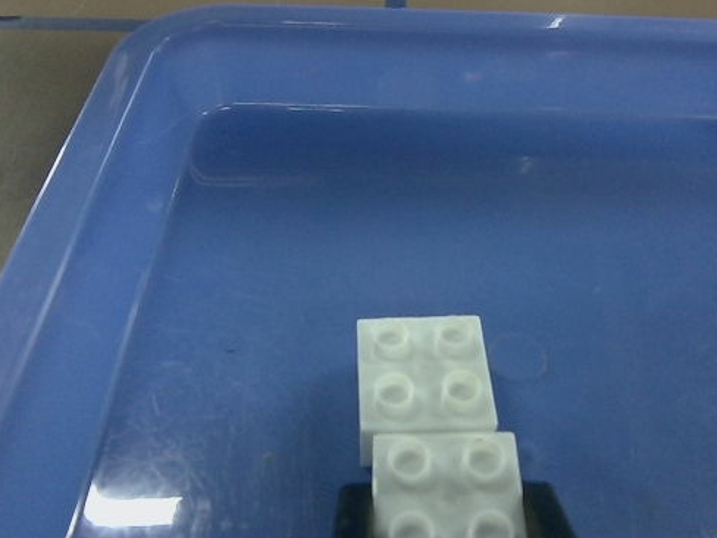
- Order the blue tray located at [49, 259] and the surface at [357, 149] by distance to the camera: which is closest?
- the blue tray located at [49, 259]
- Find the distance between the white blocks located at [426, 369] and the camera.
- 16.4 centimetres
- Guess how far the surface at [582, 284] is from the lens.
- 20.6 centimetres
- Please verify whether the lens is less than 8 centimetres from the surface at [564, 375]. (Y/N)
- N
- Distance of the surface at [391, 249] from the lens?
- 21.7 centimetres
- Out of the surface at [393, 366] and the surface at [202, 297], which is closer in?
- the surface at [393, 366]
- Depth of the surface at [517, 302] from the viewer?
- 20.2 centimetres
